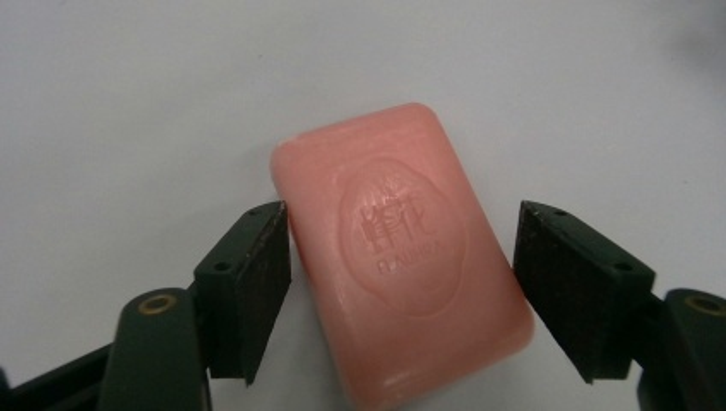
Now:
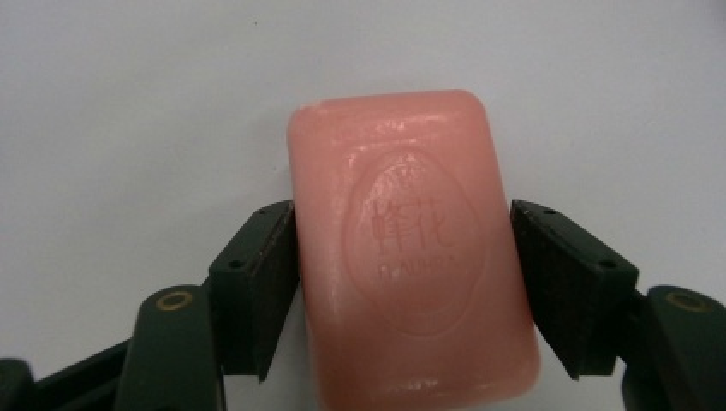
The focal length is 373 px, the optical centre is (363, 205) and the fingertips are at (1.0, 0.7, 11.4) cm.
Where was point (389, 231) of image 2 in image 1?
[379, 232]
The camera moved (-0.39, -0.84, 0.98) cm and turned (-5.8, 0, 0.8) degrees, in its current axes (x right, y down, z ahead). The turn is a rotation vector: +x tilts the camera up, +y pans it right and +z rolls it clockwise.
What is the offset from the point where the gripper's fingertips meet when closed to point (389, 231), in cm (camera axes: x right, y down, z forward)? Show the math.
Match in image 1: (379, 232)
Lens distortion: small
Corrected for the turn = (379, 232) rotated by (5.8, 0, -0.8) degrees = (379, 194)
Parallax in y = 194 - 231 = -37 px
Pixels from centre = 194 - 205 = -11 px
Depth = (focal length · move down - pixels from centre · move ahead) / parallax = (373 · (-0.84) - (-11) · 0.98) / (-37) = (-313.32 - (-10.78)) / (-37) = -302.54 / (-37) = 8.2 cm
Right of the camera = (x - centre x) · depth / focal length = (389 - 363) · 8.2 / 373 = 0.6 cm
Down from the camera = (y - centre y) · depth / focal length = (231 - 205) · 8.2 / 373 = 0.6 cm
Offset = (right, down, depth) - fingertips = (0.6, 0.6, 8.2) - (1.0, 0.7, 11.4) = (-0.4, -0.1, -3.2) cm
If I closed now, would that point be between the fingertips? maybe
